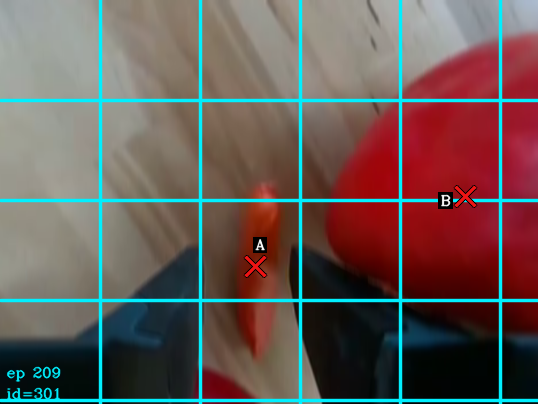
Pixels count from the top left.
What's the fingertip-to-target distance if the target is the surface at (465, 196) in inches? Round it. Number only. 2
